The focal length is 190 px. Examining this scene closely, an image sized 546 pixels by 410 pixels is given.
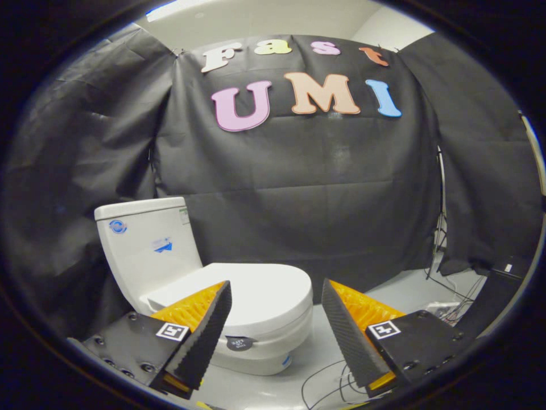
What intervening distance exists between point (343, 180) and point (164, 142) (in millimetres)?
888

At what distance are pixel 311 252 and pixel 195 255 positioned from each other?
49.2 cm

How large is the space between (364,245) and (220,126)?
36.59 inches

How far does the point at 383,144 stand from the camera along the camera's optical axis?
72.2cm

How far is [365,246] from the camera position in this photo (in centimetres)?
78.0

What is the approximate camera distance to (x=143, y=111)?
63.4 centimetres

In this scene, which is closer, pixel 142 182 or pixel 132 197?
pixel 132 197

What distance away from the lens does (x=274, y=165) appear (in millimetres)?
773

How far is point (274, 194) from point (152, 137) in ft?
2.35

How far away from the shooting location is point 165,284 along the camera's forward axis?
1.544 feet

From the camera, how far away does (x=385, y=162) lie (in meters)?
0.73

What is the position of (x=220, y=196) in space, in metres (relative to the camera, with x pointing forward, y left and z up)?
(0.812, 0.233, 0.043)

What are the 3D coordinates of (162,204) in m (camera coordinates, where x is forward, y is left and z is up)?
(0.539, 0.365, 0.007)

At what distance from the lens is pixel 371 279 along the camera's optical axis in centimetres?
81.2

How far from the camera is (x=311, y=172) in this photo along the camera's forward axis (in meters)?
0.76

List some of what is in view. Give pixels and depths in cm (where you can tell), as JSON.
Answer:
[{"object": "white ceiling", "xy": [277, 16]}, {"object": "white toilet", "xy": [206, 281]}, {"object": "pale floor", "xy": [402, 290], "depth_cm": 71.7}]

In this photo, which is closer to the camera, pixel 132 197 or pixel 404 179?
pixel 132 197
